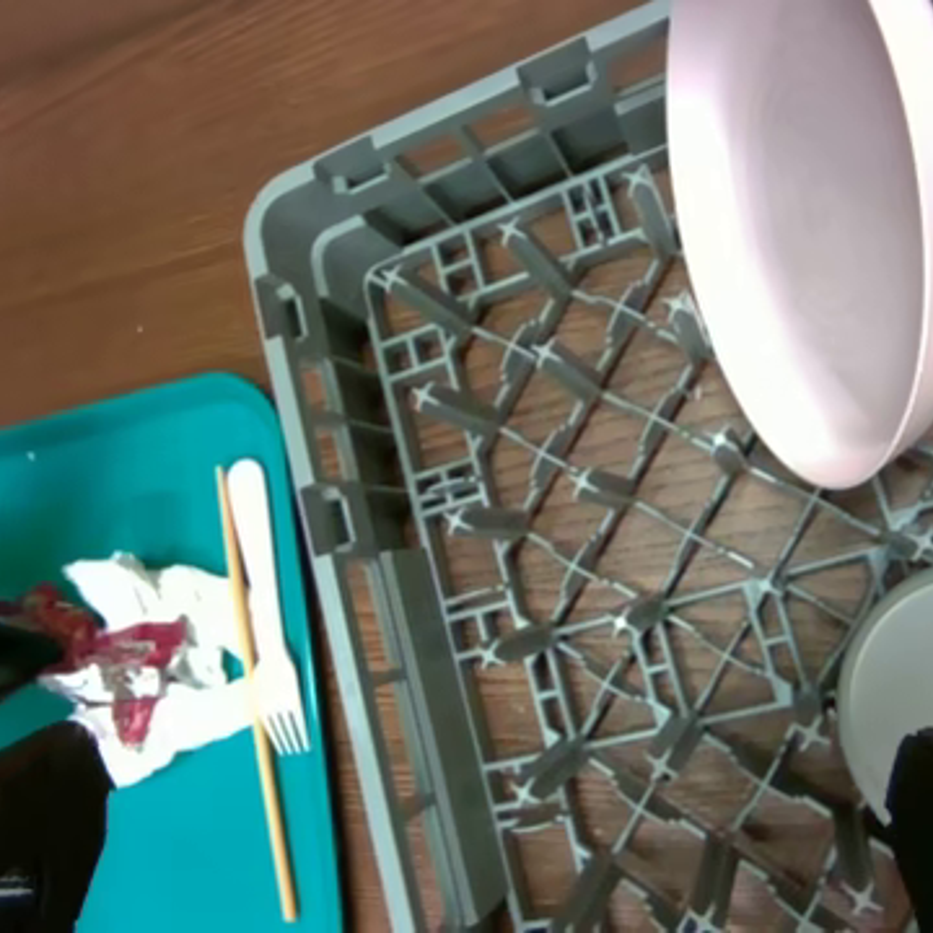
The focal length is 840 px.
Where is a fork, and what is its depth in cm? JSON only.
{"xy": [247, 480], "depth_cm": 45.9}
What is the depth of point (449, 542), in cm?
41.7
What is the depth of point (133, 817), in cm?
47.0
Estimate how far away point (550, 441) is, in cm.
40.2
